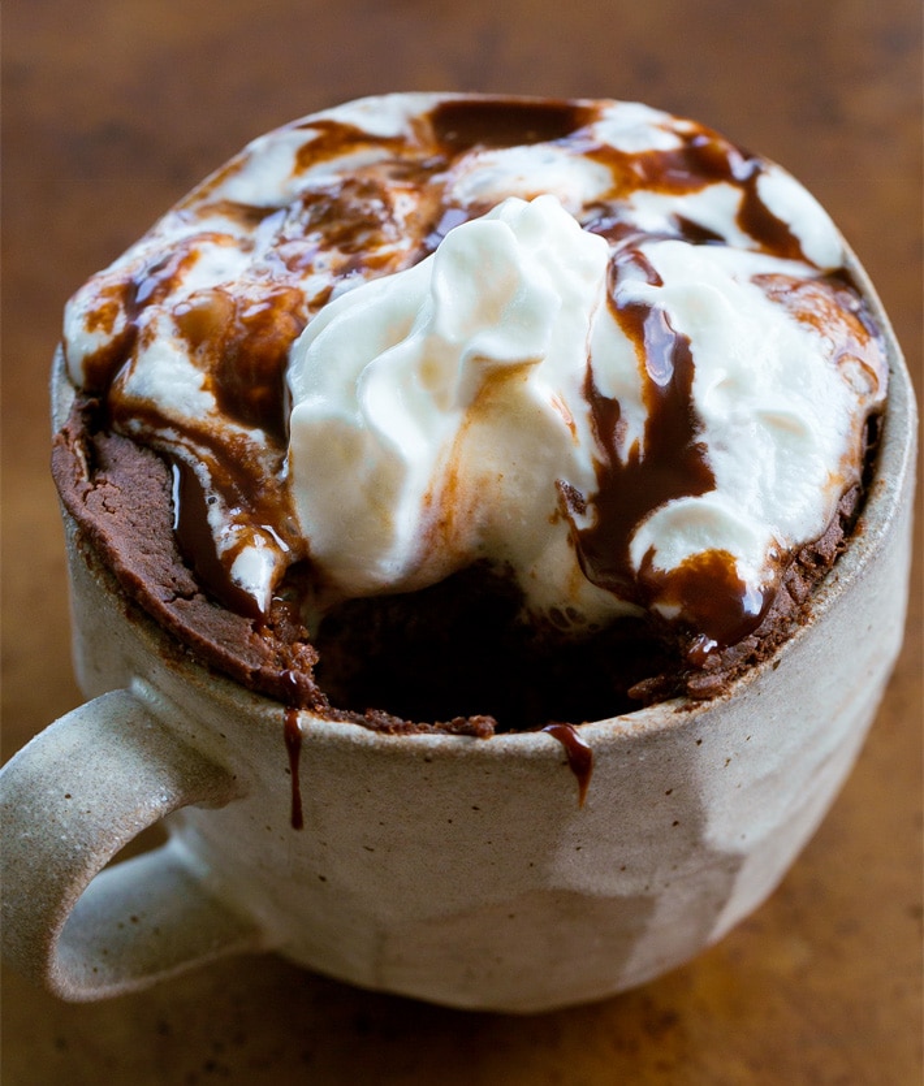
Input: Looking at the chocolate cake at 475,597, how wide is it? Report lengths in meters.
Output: 0.084 metres.
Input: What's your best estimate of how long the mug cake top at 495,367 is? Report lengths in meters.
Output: 0.082 metres.
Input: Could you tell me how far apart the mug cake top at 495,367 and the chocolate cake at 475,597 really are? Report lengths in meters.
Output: 0.029 metres.
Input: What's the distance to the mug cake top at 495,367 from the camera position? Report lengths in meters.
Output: 0.217 metres.
